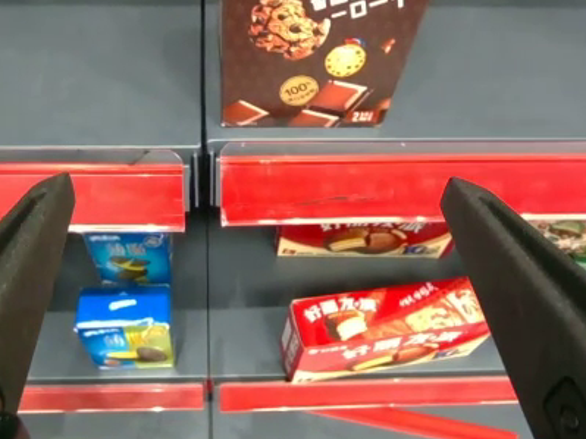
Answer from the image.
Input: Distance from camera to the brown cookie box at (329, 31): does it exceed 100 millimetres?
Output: Yes.
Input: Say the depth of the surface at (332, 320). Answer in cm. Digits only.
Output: 53.5
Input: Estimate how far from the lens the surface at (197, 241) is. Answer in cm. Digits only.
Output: 69.8
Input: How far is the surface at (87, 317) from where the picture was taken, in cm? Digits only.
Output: 47.9
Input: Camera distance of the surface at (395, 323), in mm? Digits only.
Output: 542
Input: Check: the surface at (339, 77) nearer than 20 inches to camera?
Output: Yes.
